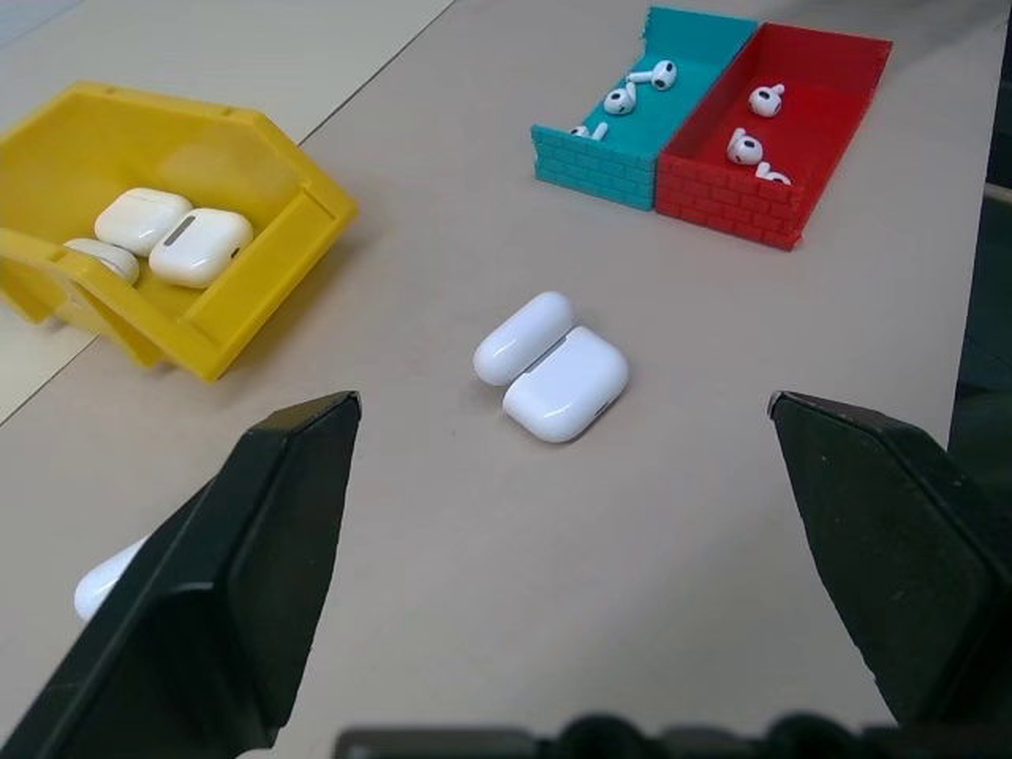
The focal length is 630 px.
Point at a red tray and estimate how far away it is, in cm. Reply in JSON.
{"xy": [827, 70], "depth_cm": 35.6}
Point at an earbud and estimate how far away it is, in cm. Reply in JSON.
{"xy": [661, 78], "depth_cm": 37.5}
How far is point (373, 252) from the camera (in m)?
0.329
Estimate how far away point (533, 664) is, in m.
0.201
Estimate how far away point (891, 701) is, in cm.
7.2
